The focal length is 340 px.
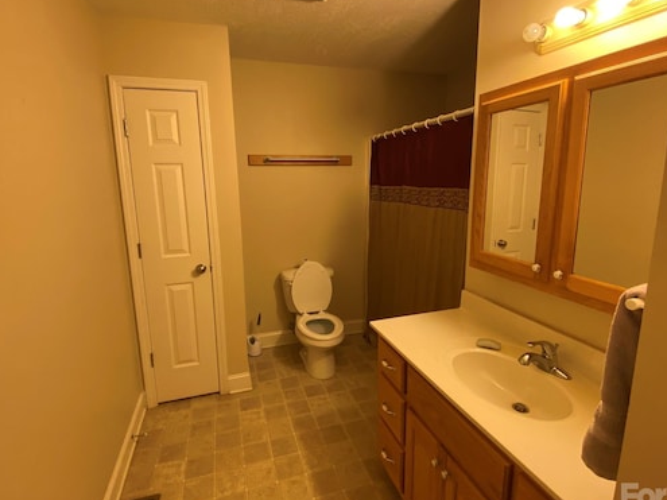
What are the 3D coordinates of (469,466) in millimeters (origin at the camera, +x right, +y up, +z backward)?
(422, -673, -1096)

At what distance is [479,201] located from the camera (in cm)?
164

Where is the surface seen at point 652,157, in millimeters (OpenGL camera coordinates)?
(934, 275, -1008)

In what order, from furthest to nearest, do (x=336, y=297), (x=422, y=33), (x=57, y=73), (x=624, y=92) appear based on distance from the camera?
(x=336, y=297)
(x=422, y=33)
(x=57, y=73)
(x=624, y=92)

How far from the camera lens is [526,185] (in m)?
1.38

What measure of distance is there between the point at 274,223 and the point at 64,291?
180 centimetres

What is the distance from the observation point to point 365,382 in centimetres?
264

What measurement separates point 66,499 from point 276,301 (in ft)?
6.51

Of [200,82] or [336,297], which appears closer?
[200,82]

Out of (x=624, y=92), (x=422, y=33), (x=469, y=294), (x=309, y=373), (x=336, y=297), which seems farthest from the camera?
(x=336, y=297)

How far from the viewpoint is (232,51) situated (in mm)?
2459

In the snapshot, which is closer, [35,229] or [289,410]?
[35,229]

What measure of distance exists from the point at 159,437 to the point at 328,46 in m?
2.78

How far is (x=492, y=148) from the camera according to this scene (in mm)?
1552

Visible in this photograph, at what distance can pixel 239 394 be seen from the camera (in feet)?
8.18

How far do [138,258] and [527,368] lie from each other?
2164mm

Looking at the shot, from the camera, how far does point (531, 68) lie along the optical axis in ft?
4.34

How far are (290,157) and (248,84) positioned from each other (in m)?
0.65

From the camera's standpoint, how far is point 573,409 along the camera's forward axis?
1.09 meters

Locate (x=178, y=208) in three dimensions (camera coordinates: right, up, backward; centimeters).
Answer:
(-100, 27, -217)

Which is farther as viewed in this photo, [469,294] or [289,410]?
[289,410]

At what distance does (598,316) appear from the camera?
46.5 inches

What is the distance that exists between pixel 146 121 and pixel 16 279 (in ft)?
4.48
